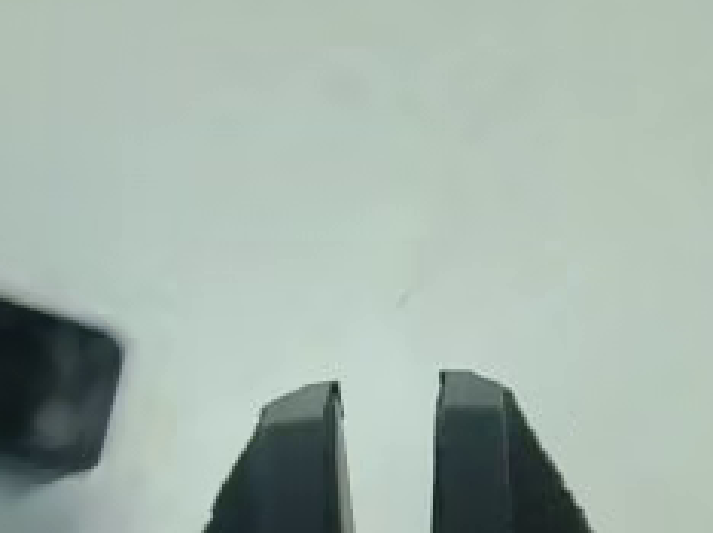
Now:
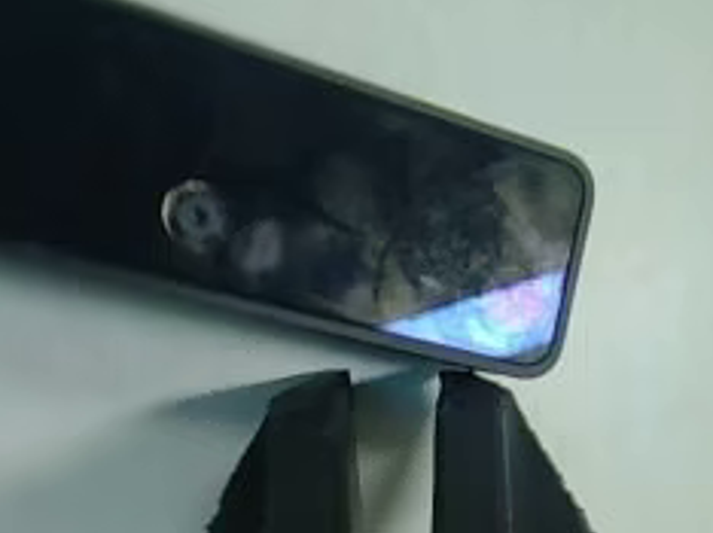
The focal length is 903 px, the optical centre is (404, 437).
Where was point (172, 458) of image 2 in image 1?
out of view
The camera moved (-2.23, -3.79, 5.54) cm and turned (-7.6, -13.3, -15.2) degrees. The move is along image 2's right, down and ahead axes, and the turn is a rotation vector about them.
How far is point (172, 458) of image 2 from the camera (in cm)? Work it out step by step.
Same point in image 1: out of view, so can't triangulate
Depth ≈ 11.0 cm
